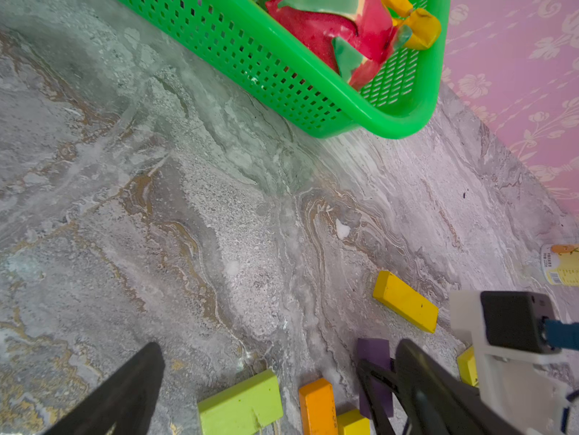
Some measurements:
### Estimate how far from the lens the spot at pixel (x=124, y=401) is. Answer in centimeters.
7.1cm or so.

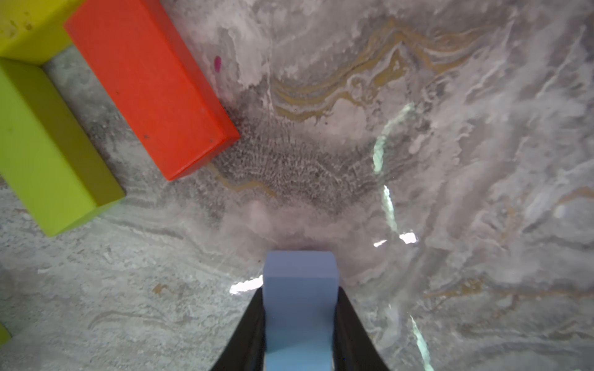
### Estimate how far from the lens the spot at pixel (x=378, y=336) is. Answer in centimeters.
10.3cm or so.

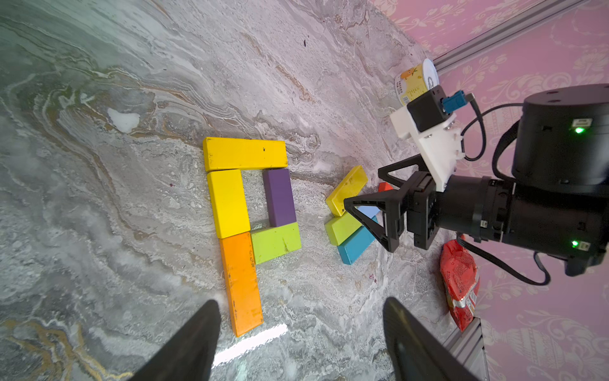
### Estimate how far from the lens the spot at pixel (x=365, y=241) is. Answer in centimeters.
32.6cm or so.

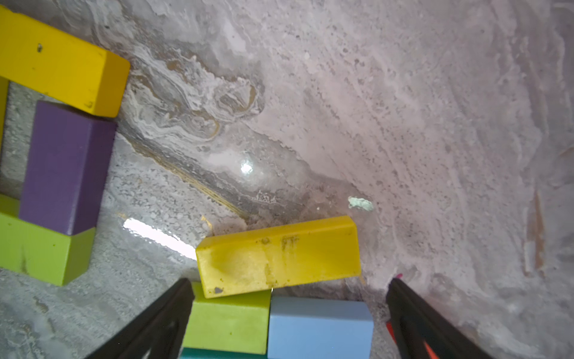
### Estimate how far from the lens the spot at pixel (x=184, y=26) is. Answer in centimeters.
10.7cm or so.

